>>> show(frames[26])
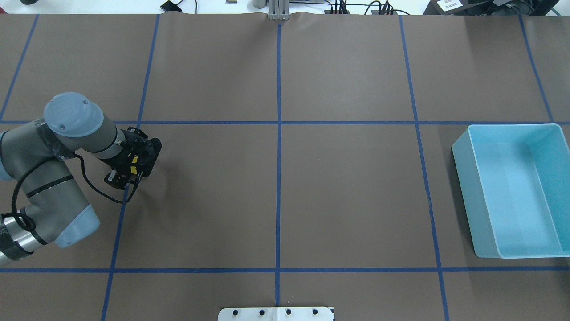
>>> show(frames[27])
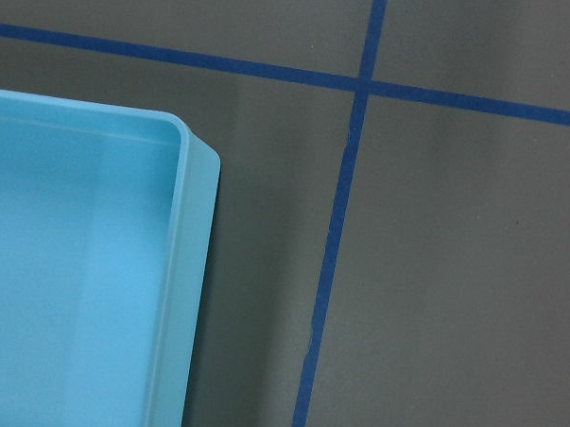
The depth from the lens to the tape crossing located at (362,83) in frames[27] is 327 millimeters.
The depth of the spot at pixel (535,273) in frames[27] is 321 millimeters.
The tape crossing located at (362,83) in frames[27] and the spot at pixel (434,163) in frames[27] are 80 millimeters apart.
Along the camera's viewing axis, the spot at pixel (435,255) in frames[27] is 327 millimeters out.
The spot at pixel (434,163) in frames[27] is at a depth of 325 millimeters.
